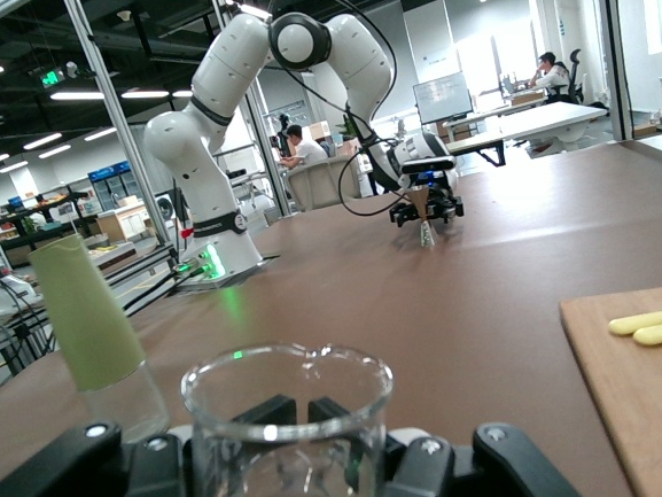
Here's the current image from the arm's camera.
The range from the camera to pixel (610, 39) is 121 centimeters.
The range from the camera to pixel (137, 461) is 10 centimeters.
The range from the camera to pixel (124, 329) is 47 centimeters.
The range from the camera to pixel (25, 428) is 60 centimeters.
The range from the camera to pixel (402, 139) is 100 centimeters.
